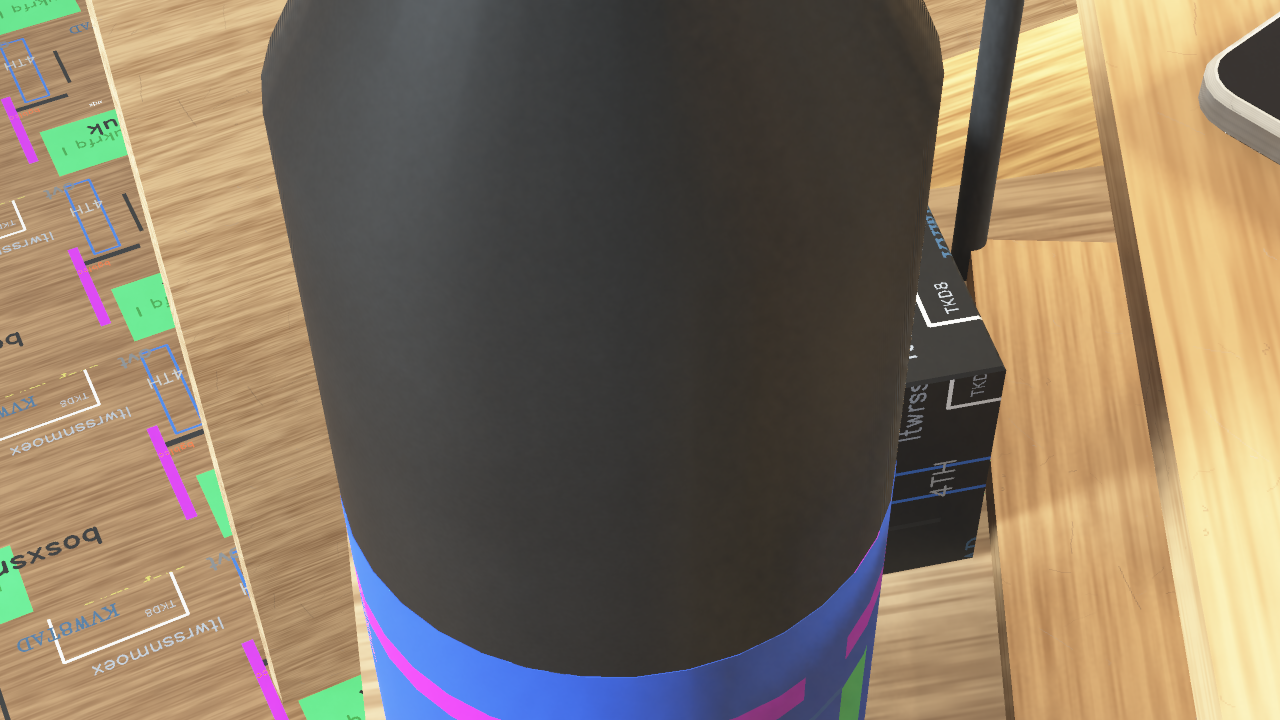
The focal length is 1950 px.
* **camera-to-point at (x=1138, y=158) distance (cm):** 33
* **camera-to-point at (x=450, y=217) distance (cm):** 22
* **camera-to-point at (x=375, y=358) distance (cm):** 25
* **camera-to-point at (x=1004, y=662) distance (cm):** 46
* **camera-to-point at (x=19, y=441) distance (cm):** 134
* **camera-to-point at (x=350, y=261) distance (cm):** 24
